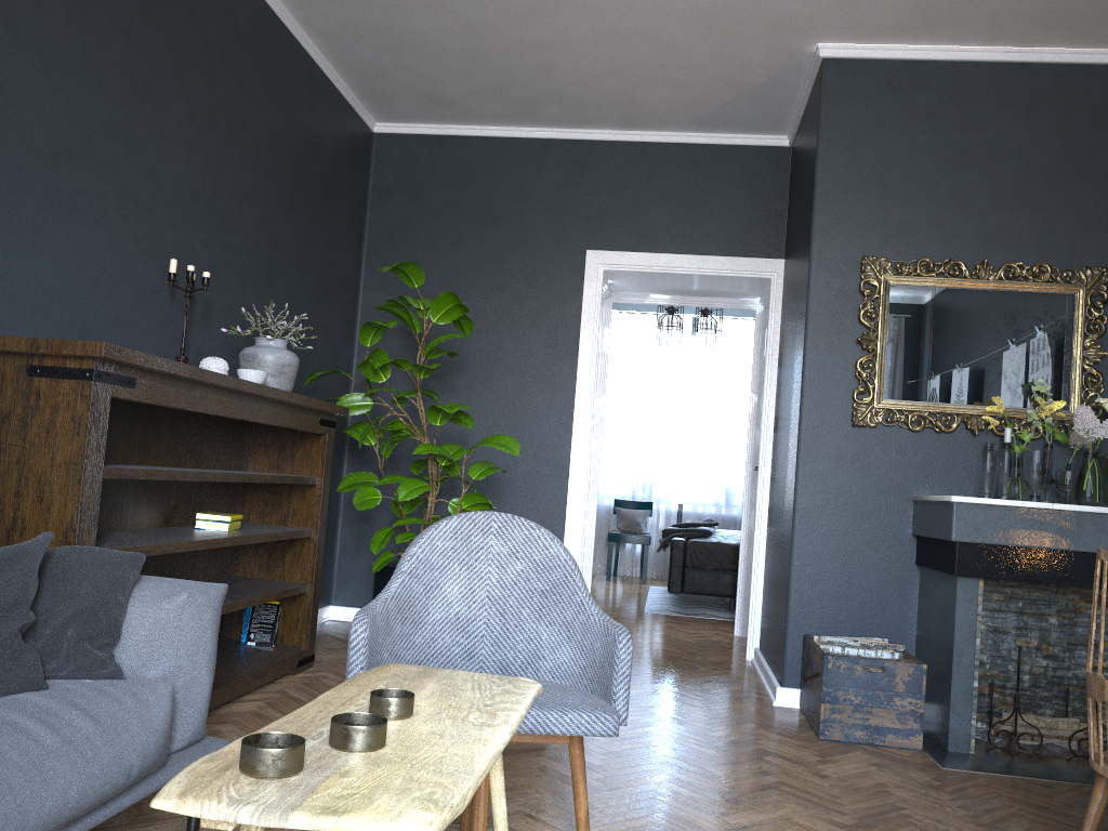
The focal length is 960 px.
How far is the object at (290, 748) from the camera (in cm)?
122.7
